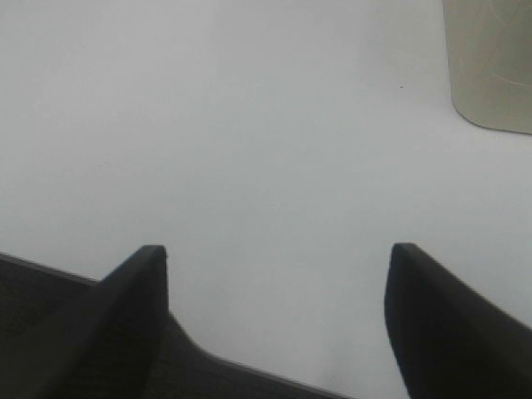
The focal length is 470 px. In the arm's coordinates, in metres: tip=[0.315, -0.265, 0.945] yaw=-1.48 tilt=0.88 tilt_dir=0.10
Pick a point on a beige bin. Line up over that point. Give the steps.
Beige bin: pixel (513, 39)
Spot straight below the gripper: (272, 367)
Offset right in the image ~ 0.176 m
Offset up in the image ~ 0.211 m
Image right, in the arm's axes = (cos(yaw), sin(yaw)) = (cos(-1.48), sin(-1.48)) = (0.091, -0.996)
Image up, in the arm's axes = (-sin(yaw), cos(yaw)) = (0.996, 0.091)
Move = offset right * image right + offset up * image up = 0.176 * (0.091, -0.996) + 0.211 * (0.996, 0.091) = (0.226, -0.156) m
Target = tip + move = (0.315, -0.265) + (0.226, -0.156) = (0.541, -0.421) m
Length of the move = sqrt(0.226**2 + (-0.156)**2) = 0.275 m
Already lined up (within 0.02 m)? 0.275 >= 0.02, so no
